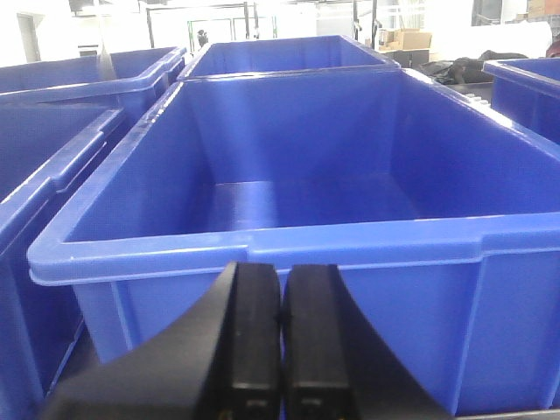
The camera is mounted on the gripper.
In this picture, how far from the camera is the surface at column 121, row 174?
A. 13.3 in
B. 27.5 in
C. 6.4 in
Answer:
A
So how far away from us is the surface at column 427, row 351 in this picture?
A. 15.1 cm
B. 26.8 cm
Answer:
B
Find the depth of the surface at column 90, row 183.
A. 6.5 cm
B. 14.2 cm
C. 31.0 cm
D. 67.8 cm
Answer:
C
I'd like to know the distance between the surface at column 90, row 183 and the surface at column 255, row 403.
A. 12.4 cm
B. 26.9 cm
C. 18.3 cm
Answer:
B
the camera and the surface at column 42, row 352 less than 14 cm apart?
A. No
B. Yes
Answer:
A
